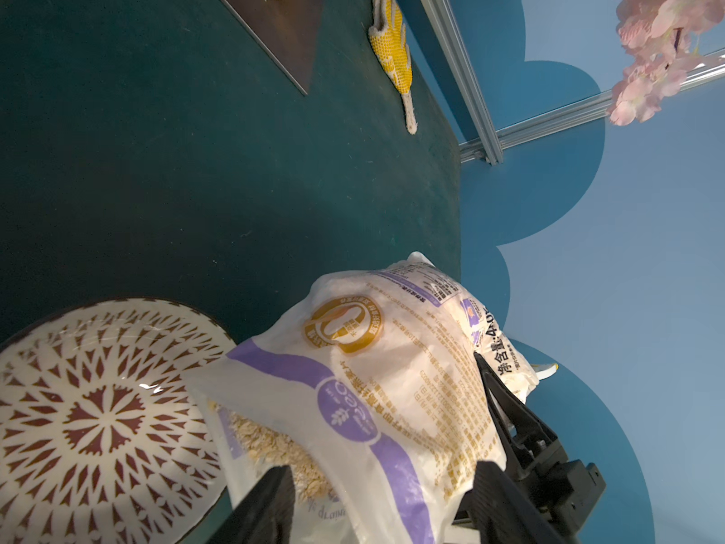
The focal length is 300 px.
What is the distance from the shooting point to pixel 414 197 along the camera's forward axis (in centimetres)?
52.5

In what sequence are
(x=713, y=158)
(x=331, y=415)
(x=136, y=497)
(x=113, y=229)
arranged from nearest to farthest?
(x=331, y=415)
(x=136, y=497)
(x=113, y=229)
(x=713, y=158)

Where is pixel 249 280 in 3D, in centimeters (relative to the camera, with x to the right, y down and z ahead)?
(-9.1, 0.8, 25.7)

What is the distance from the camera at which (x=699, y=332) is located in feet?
1.632

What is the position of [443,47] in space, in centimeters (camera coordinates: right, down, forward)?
(13.8, -34.7, 52.2)

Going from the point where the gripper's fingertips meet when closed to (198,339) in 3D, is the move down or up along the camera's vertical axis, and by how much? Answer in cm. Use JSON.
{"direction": "up", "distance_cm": 2.1}

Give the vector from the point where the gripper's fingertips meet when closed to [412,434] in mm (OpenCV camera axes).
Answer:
(14, 8, 32)

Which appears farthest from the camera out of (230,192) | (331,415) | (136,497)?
(230,192)

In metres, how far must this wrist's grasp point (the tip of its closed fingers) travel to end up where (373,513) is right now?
0.026

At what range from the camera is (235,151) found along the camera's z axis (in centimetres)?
26.0

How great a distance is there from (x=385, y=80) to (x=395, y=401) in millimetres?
473

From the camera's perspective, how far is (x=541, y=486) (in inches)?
6.96

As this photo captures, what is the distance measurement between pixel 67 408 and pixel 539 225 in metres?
0.766

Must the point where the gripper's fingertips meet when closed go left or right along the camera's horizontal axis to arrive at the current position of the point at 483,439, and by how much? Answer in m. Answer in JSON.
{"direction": "right", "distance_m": 0.052}

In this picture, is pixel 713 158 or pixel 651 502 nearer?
pixel 651 502

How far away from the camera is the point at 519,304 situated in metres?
0.664

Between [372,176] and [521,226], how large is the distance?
0.444m

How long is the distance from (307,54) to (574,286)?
62.5cm

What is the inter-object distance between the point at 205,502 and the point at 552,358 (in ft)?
2.203

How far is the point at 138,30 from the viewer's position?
214 millimetres

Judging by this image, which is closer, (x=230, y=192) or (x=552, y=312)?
(x=230, y=192)

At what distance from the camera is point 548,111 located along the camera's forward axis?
0.672 meters

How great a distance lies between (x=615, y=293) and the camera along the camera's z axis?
1.881 feet

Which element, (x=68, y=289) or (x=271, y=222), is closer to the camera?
(x=68, y=289)

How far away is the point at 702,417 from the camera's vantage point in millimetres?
476

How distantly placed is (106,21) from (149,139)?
0.199 feet

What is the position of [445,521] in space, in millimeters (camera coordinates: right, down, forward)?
(35, 97, 118)
